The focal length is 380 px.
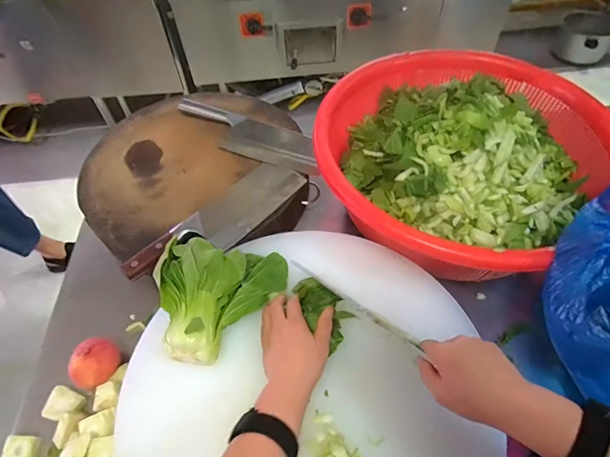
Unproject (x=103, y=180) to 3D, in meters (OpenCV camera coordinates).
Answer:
(-0.359, -0.086, 0.680)

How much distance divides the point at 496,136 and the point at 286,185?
1.075 feet

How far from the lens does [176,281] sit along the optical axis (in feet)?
1.664

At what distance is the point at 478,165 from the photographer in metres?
0.508

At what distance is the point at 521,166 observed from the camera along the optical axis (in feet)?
1.719

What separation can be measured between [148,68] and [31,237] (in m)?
1.164

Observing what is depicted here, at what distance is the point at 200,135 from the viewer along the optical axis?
2.406 ft

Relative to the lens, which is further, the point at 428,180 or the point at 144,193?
the point at 144,193

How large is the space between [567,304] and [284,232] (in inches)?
15.55

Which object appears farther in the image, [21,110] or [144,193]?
[21,110]

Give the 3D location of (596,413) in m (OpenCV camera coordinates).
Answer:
(0.246, 0.157, 0.322)

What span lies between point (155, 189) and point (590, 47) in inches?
98.67

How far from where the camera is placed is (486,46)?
171.5 centimetres

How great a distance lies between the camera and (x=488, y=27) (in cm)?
165.3

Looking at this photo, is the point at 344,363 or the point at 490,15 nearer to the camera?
the point at 344,363

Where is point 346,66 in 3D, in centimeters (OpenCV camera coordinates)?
(18.7, -73.5, 172.7)

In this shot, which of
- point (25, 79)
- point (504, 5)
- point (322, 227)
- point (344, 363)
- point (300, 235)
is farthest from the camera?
point (25, 79)

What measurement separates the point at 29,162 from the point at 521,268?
7.788 ft

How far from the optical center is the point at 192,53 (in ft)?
7.112

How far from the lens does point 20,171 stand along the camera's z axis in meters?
2.028

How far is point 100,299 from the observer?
62.7 cm

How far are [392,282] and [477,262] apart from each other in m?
0.132

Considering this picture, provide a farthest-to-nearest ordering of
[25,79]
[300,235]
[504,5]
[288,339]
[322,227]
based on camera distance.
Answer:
[25,79]
[504,5]
[322,227]
[300,235]
[288,339]
